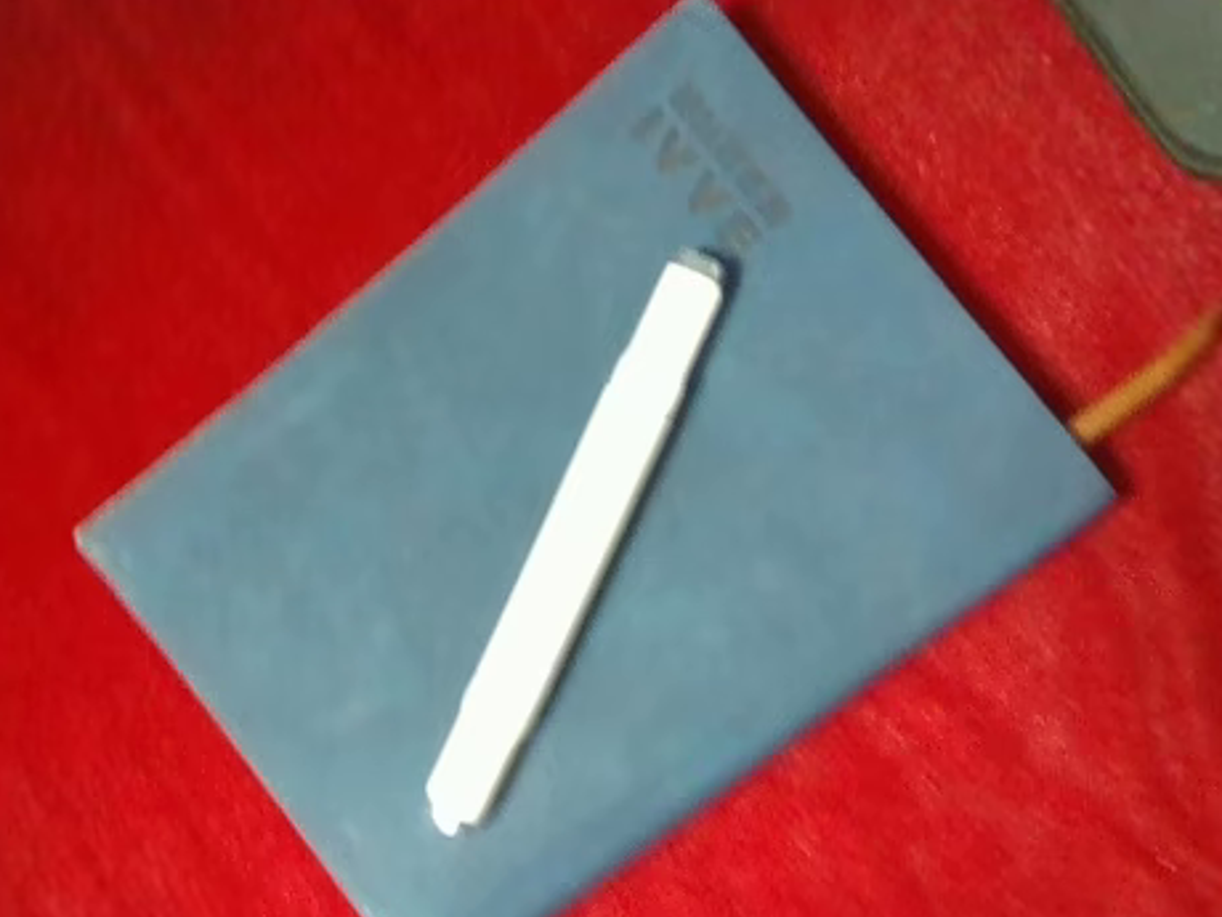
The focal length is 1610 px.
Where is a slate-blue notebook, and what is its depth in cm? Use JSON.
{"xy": [864, 474], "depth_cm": 38.5}
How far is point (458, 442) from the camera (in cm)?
40.6
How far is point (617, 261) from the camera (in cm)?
39.5
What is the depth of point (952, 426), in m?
0.38
